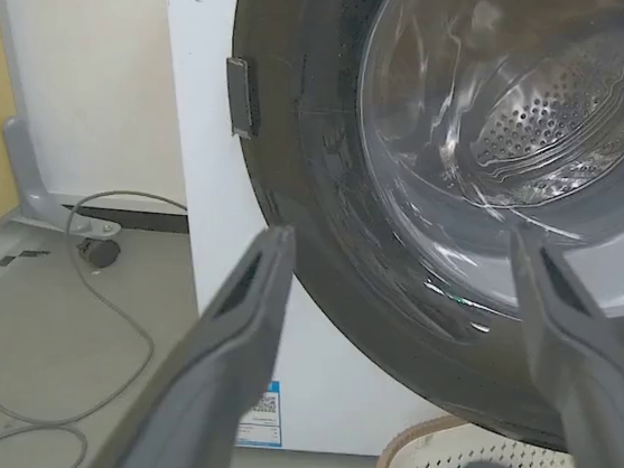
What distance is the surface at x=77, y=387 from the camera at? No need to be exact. 0.84 m
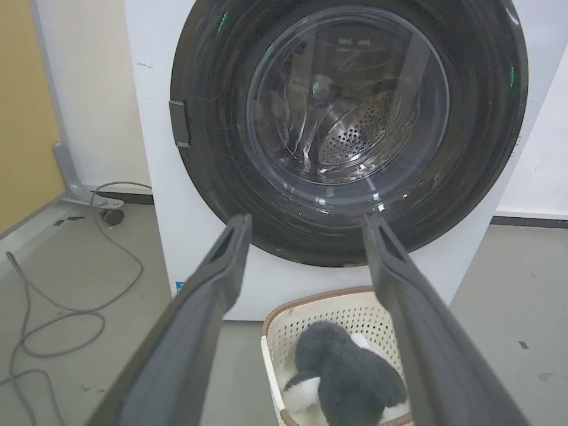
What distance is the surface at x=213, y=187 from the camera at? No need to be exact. 0.46 m
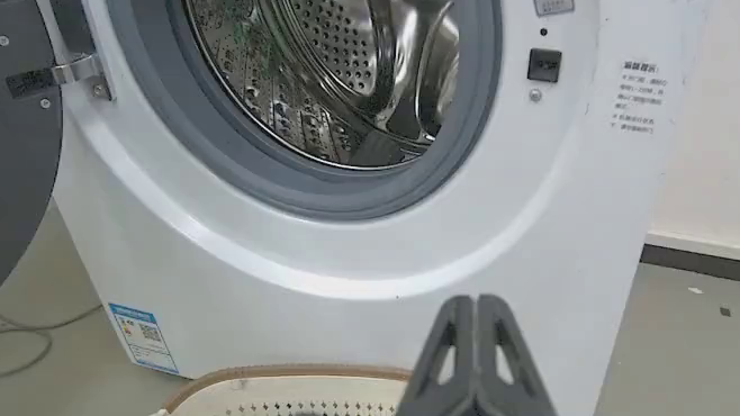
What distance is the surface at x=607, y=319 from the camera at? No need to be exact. 0.45 m
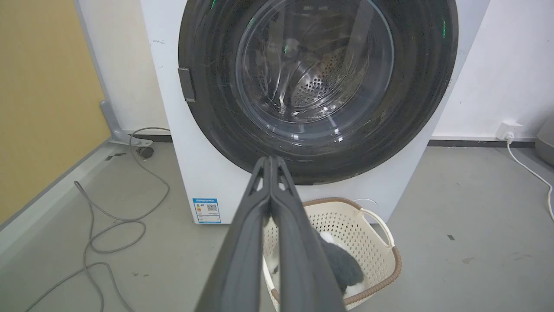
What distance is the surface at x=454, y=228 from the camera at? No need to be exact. 0.70 m
